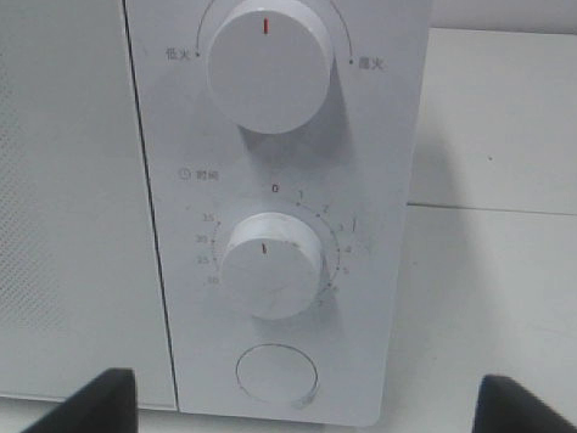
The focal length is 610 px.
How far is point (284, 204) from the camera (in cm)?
21.9
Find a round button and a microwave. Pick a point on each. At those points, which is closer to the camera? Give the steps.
Round button: pixel (270, 54), depth ≈ 17.5 cm
Microwave: pixel (166, 170), depth ≈ 21.5 cm
Comparison: 17.5 < 21.5
Answer: round button
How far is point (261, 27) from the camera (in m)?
0.172
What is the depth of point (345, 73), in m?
0.193
